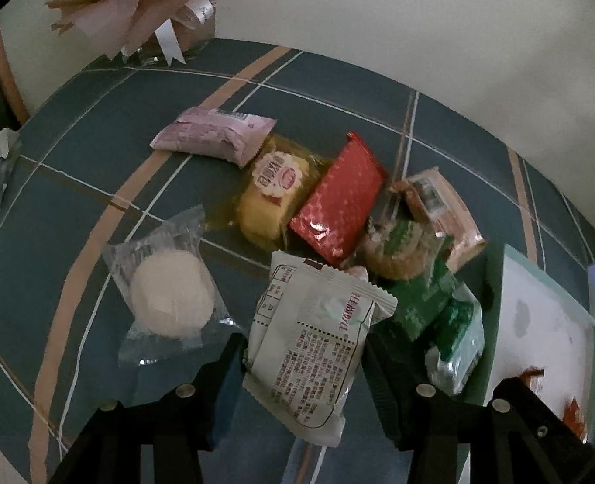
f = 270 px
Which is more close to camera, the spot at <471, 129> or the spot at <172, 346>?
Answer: spot at <172, 346>
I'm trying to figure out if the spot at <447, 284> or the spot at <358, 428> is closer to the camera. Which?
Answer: spot at <358, 428>
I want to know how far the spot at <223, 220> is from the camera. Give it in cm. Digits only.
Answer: 18.3
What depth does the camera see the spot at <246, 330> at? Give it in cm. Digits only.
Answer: 17.7
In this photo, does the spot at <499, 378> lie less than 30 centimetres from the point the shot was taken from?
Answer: Yes.
